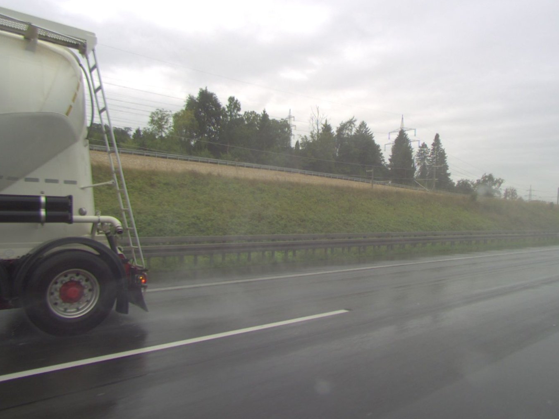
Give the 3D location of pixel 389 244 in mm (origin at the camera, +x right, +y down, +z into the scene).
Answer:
(5031, 1523, 18483)

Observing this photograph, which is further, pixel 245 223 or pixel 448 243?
pixel 448 243

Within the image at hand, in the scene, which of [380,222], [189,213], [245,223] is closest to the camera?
[189,213]

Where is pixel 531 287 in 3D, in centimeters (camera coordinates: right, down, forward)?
(548, 163, 865)

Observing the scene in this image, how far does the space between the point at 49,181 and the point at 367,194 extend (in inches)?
1007

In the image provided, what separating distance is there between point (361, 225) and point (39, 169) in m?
19.1

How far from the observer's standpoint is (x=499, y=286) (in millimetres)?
8959

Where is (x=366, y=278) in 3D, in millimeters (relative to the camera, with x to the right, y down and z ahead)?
(2129, 1610, 9850)

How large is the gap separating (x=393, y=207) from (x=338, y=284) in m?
20.4

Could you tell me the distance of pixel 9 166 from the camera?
197 inches

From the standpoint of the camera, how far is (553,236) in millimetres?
32525

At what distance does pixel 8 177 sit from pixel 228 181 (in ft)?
56.5

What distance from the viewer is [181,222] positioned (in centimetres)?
1616

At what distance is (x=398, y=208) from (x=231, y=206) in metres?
13.7

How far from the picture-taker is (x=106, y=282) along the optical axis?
221 inches

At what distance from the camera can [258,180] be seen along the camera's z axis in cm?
2452

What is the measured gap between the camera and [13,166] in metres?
5.01

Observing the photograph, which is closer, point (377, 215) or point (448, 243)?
point (448, 243)

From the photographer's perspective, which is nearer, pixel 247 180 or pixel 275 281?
pixel 275 281

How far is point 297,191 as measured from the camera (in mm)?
24539

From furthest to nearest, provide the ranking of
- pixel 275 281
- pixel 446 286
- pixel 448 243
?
pixel 448 243, pixel 275 281, pixel 446 286

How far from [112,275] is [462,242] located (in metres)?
21.4

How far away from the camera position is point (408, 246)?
19.7 meters
